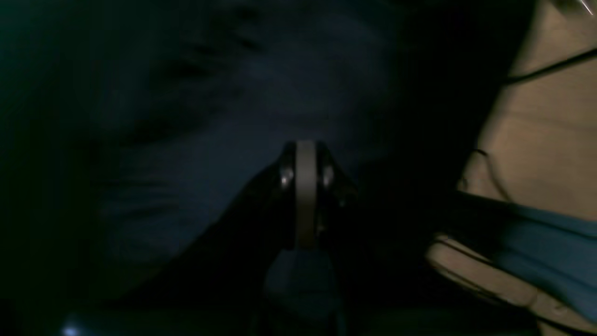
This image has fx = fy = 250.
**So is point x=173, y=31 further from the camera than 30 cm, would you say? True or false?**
False

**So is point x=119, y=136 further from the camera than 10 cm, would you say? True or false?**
True

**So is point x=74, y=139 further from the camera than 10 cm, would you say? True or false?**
True

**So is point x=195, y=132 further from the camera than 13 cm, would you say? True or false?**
True

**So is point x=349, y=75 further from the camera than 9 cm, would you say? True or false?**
True

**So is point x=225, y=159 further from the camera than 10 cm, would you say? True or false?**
True

